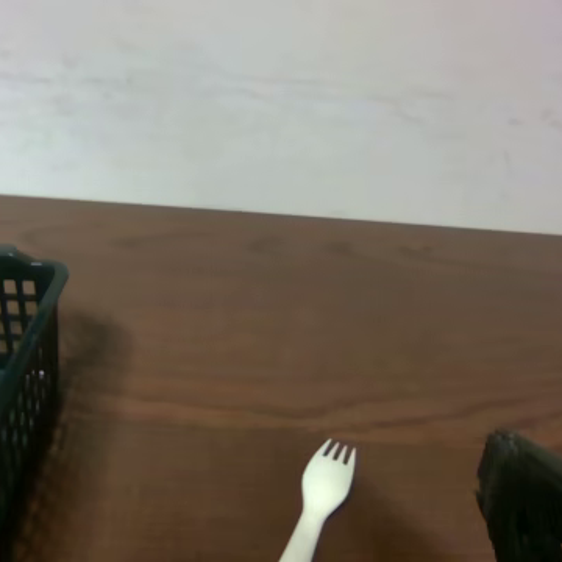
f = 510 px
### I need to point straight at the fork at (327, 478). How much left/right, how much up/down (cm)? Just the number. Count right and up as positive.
[+5.0, -15.2]

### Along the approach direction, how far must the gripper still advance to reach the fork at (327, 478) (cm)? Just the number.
14.4

